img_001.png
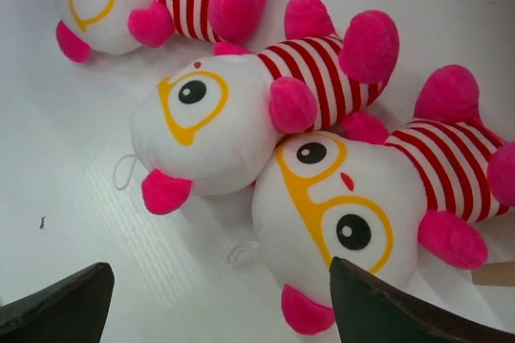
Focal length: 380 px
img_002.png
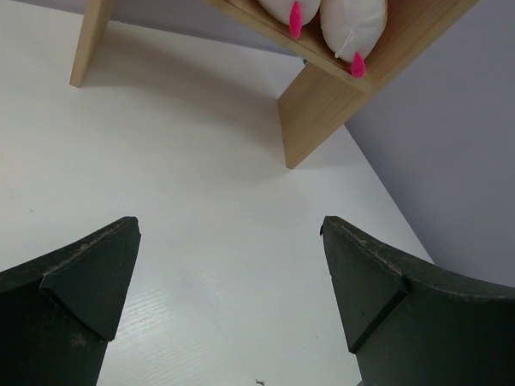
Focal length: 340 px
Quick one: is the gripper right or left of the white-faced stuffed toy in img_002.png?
left
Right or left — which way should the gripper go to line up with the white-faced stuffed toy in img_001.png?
left
